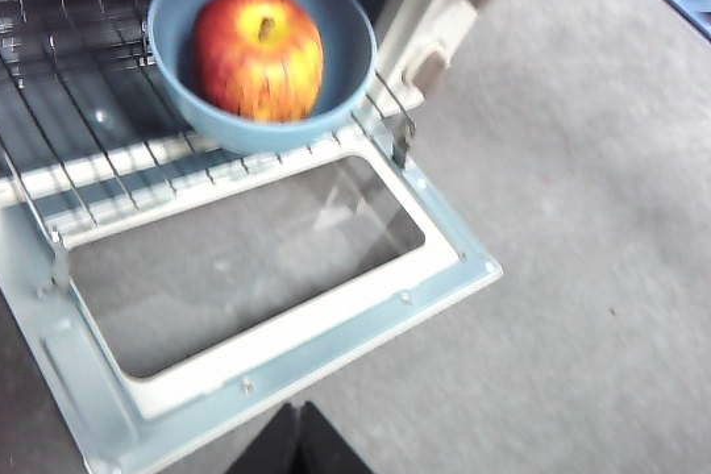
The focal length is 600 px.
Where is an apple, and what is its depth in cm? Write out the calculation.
Location: (260, 54)
Edges: (194, 54), (323, 54)
Apparent size = 323 - 194 = 129 px
Real size ≈ 7.4 cm
Depth = focal length * real size / apparent size = 600 * 7.4 / 129 = 34.4 cm
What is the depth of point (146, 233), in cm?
39.7
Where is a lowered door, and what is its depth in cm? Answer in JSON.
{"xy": [265, 300], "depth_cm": 39.8}
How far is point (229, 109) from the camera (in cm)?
34.2
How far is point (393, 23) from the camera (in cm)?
38.8
